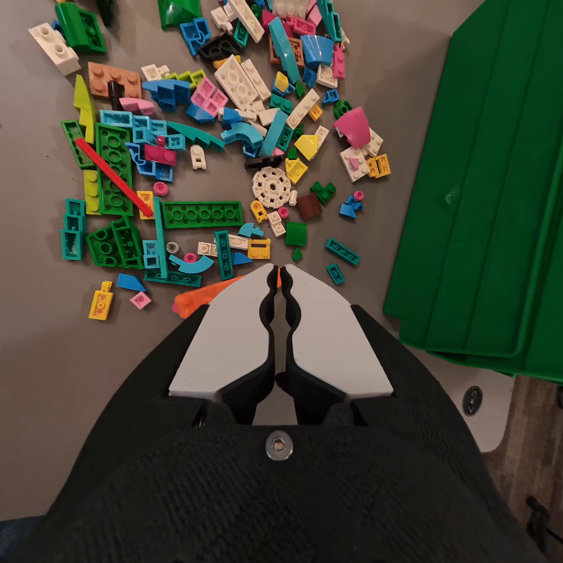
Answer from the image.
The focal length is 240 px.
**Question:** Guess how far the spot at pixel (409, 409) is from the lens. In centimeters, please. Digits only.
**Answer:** 6.0

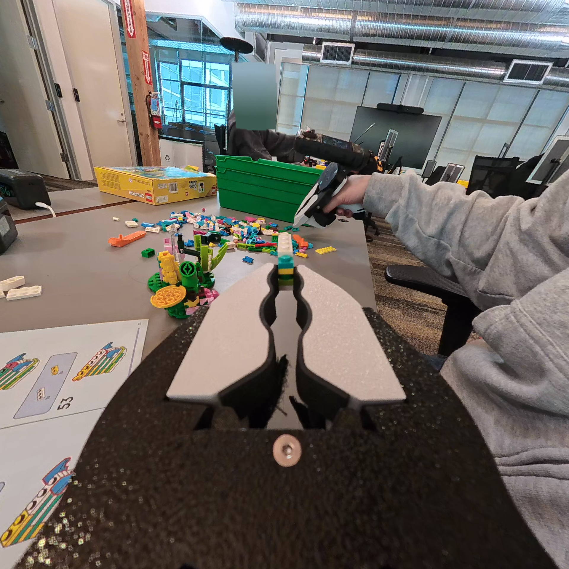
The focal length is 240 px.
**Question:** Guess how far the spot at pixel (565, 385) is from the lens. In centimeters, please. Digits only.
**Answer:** 14.8

